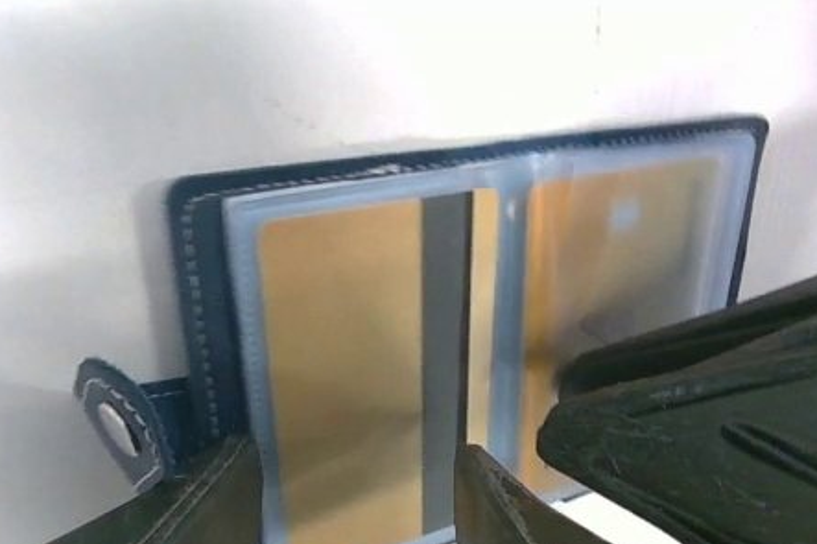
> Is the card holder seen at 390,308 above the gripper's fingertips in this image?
yes
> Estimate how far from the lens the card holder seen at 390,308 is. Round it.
0.15 meters
